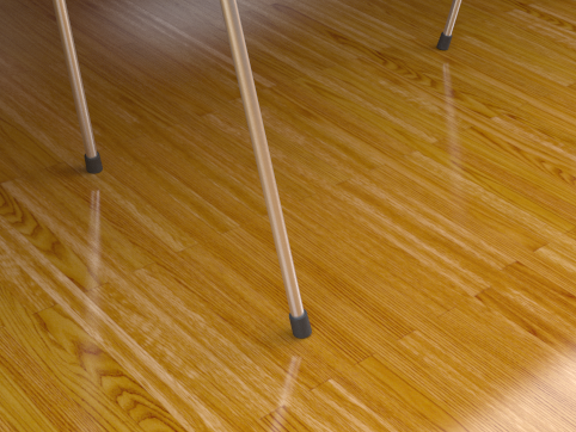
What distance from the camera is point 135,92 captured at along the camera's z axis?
1366mm

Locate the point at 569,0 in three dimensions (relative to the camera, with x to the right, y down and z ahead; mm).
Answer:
(457, -350, 1675)

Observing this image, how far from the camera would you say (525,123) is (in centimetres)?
132

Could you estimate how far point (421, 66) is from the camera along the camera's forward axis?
145cm

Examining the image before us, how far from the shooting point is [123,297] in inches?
39.9

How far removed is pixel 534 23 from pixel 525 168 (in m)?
0.45

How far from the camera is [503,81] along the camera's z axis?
4.65 ft

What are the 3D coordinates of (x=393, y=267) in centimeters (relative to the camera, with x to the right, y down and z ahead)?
(11, 5, 106)

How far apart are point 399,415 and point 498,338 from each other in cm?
14

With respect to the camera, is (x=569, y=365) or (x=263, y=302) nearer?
(x=569, y=365)

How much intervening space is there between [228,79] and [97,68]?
6.9 inches

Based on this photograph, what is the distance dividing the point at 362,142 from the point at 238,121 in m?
0.16

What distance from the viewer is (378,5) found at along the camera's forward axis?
5.36 feet

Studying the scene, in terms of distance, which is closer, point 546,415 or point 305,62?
point 546,415

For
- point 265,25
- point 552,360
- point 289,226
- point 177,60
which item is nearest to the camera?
point 552,360

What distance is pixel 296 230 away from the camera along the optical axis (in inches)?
43.7

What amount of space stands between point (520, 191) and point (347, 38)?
448 millimetres

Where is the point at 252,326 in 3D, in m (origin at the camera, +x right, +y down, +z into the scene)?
(-0.03, 0.10, 0.98)

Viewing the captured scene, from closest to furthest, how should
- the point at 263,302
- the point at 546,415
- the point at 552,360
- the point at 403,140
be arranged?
1. the point at 546,415
2. the point at 552,360
3. the point at 263,302
4. the point at 403,140

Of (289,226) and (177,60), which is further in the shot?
(177,60)

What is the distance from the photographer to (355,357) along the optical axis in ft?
3.11

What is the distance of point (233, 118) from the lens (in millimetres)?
1313

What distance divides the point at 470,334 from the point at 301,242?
0.69ft
